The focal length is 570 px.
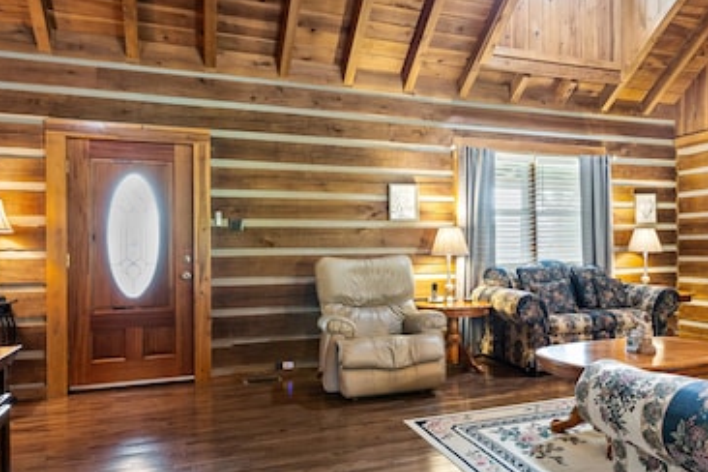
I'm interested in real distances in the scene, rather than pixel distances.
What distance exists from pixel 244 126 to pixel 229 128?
13cm

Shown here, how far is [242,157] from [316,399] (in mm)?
2184

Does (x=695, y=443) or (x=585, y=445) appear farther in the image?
(x=585, y=445)

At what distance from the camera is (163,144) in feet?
16.3

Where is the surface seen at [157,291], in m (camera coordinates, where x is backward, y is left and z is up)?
(-4.92, 1.59, -0.46)

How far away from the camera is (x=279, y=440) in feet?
11.0

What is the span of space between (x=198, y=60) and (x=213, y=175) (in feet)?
3.21

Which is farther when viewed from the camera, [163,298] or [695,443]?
[163,298]

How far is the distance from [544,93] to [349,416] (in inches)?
164

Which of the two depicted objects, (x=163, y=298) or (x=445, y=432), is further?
(x=163, y=298)

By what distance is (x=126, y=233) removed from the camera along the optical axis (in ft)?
16.0

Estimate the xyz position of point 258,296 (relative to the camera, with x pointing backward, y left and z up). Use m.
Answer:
(-5.11, 0.81, -0.54)

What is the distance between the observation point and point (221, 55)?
16.8ft

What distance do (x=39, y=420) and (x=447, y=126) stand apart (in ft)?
13.6

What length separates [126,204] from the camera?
490 centimetres

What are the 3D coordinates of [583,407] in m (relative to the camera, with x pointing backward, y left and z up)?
(-1.91, -0.82, -0.61)

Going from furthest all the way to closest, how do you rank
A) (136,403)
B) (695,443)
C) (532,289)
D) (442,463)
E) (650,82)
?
1. (650,82)
2. (532,289)
3. (136,403)
4. (442,463)
5. (695,443)

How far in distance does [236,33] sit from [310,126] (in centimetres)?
97

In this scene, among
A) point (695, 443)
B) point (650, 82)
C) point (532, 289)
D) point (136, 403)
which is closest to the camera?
point (695, 443)

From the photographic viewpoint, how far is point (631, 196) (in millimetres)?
6332

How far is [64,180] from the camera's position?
186 inches

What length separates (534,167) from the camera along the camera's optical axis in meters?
5.94

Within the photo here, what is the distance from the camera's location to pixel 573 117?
6.13m
